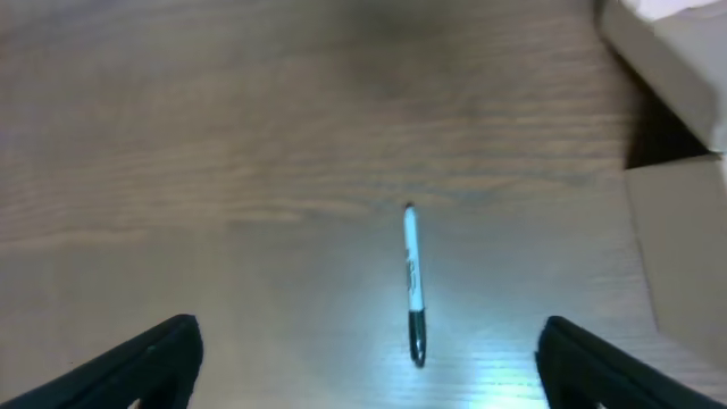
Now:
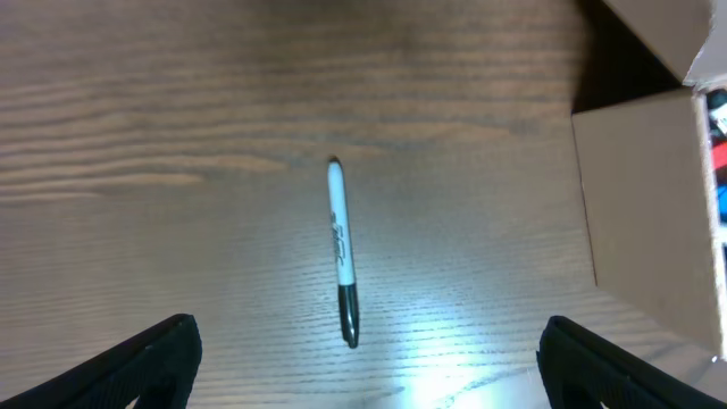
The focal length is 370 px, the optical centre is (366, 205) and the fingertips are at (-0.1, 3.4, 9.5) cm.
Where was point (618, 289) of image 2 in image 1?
[676, 331]
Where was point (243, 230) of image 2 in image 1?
[333, 259]
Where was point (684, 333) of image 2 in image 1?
out of view
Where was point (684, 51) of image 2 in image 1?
[706, 125]
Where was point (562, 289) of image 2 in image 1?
[622, 331]
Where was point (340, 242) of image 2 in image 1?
[412, 274]
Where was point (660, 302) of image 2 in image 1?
[709, 341]
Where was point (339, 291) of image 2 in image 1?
[410, 317]
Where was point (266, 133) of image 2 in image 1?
[355, 182]
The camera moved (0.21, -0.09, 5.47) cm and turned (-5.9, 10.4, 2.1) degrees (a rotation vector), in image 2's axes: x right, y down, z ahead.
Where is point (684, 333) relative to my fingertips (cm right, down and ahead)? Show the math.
Same point in image 1: out of view, so can't triangulate
Depth ≈ 20.2 cm
Right of the camera ≈ 17.6 cm
Down from the camera ≈ 7.1 cm
Offset = (right, down, depth) - fingertips = (17.6, 7.1, 20.2) - (-0.1, 3.4, 9.5) = (17.7, 3.7, 10.7) cm
Would closing now pinch that exact spot? no
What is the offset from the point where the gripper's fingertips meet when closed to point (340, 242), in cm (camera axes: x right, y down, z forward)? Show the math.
Same point in image 1: (412, 274)
Lens distortion: small
Corrected for the turn = (412, 274) rotated by (5.9, -10.4, -2.1) degrees = (346, 234)
Parallax in y = 234 - 242 = -8 px, too small to triangulate
Depth ≈ 26.0 cm
Right of the camera = (x - centre x) · depth / focal length = (340 - 366) · 26.0 / 370 = -1.8 cm
Down from the camera = (y - centre y) · depth / focal length = (242 - 205) · 26.0 / 370 = 2.6 cm
Offset = (right, down, depth) - fingertips = (-1.8, 2.6, 26.0) - (-0.1, 3.4, 9.5) = (-1.7, -0.8, 16.5) cm
Would closing now pinch that exact spot? no
